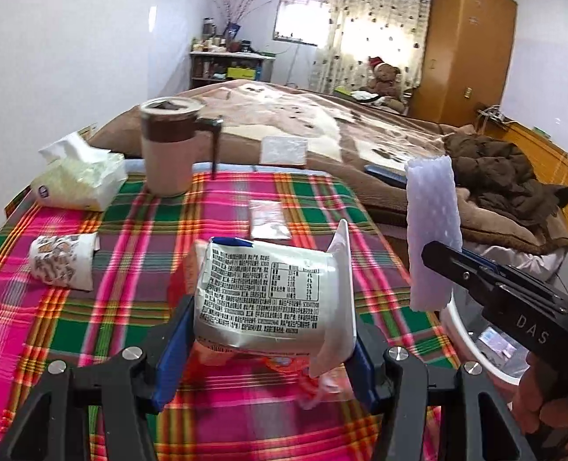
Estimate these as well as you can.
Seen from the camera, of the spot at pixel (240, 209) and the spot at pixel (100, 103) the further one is the spot at pixel (100, 103).
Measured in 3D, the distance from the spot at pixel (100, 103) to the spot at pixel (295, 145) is 138.1 cm.
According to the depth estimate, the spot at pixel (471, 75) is 145.7 cm from the camera.
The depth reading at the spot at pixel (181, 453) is 13.4 cm.
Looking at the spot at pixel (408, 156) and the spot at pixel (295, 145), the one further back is the spot at pixel (408, 156).
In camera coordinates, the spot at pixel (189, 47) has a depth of 194.6 cm.
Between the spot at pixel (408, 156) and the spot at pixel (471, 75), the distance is 132.0 cm.
